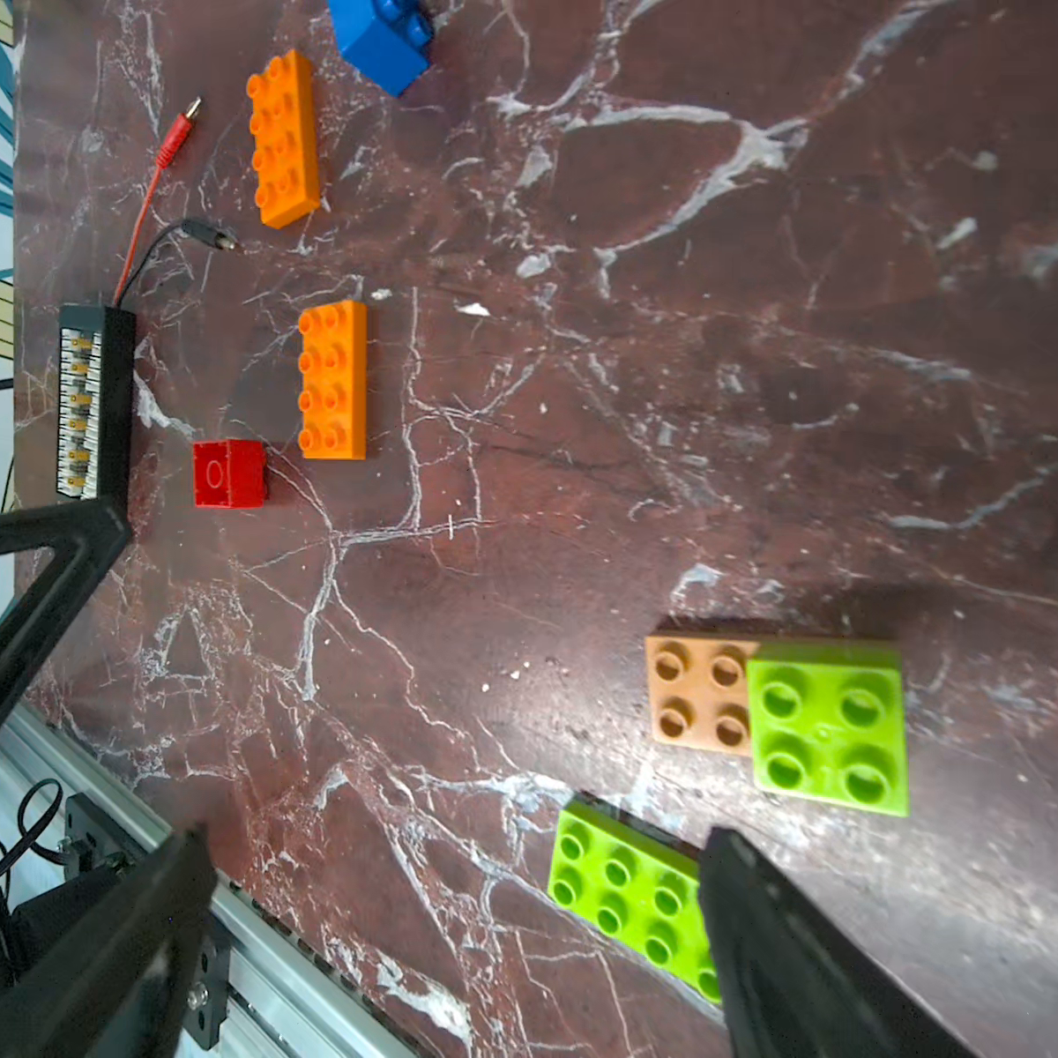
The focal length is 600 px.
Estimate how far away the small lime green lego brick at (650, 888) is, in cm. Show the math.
True span: about 3.4 cm
Endpoints: (618, 941), (674, 851)
Apparent span = sqrt((674 - 618)^2 + (941 - 851)^2) = 106 px
Depth = focal length * true span / apparent span = 600 * 3.4 / 106 = 19.2 cm
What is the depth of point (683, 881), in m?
0.184
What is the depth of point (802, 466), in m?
0.168
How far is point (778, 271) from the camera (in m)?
0.169
